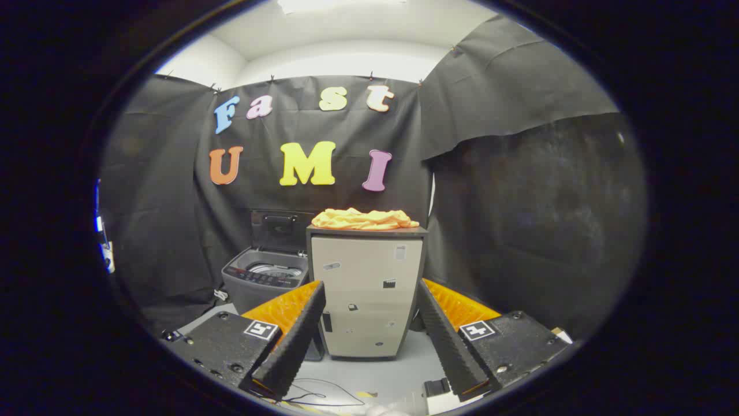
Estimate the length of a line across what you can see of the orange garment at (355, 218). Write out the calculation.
Actual size ~ 32.8 cm
Opposite edges: (314, 217), (410, 220)
Size in the image = sqrt((410 - 314)**2 + (220 - 217)**2) = 96 px
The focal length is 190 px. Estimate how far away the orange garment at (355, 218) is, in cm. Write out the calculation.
Distance = focal length * actual size / size in the image = 190 * 32.8 / 96 = 64.9 cm
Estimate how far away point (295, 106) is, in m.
0.994
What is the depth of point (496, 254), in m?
0.606
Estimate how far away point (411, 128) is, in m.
1.126
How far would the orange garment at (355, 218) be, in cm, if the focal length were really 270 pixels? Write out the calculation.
Distance = focal length * actual size / size in the image = 270 * 32.8 / 96 = 92.2 cm
